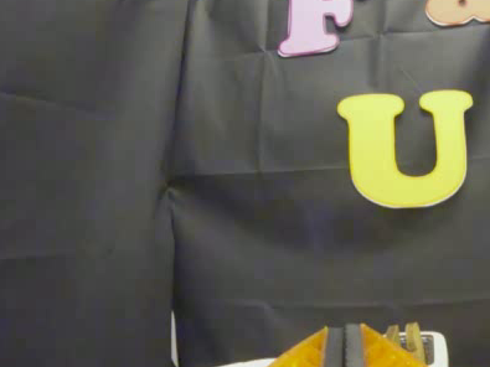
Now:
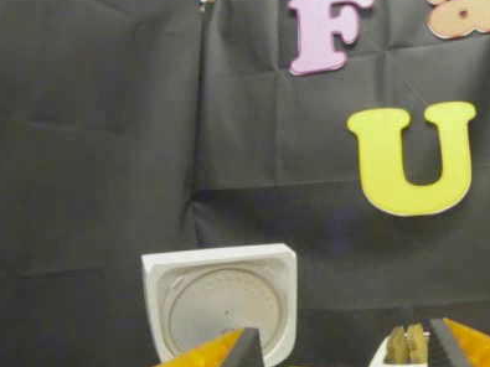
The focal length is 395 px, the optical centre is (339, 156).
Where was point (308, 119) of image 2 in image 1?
[295, 103]
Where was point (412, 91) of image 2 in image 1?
[407, 77]
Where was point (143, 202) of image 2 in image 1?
[116, 186]
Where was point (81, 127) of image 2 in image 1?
[55, 101]
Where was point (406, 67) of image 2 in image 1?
[401, 53]
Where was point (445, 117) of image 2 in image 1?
[441, 105]
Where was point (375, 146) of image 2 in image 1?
[366, 133]
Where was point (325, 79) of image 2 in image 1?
[315, 62]
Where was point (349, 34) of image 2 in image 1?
[342, 16]
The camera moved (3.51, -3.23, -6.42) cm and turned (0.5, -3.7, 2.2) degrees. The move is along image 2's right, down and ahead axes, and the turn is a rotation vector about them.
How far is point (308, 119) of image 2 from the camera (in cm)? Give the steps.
Match in image 1: (295, 103)
Lens distortion: too large to triangulate
Depth by eye ≈ 119.4 cm
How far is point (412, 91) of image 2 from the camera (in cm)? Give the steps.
Match in image 1: (407, 77)
Lens distortion: too large to triangulate
Depth by eye ≈ 111.3 cm
